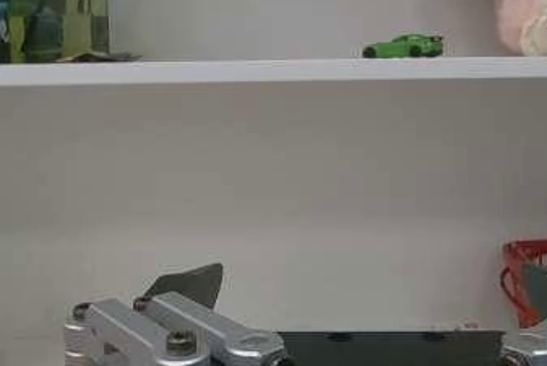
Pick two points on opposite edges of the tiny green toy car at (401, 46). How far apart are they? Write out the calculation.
True size ≈ 7.5 cm
Opposite edges: (367, 46), (442, 46)
Size in pixels = 442 − 367 = 75 px
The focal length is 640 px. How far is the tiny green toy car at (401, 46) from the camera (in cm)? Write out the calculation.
Distance = focal length × true size ÷ size in pixels = 640 × 7.5 ÷ 75 = 64.0 cm
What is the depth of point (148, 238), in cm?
80.5
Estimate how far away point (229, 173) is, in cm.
80.2
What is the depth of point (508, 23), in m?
0.64
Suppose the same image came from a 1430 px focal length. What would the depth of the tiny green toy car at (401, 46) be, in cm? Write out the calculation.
Distance = focal length × true size ÷ size in pixels = 1430 × 7.5 ÷ 75 = 143.0 cm
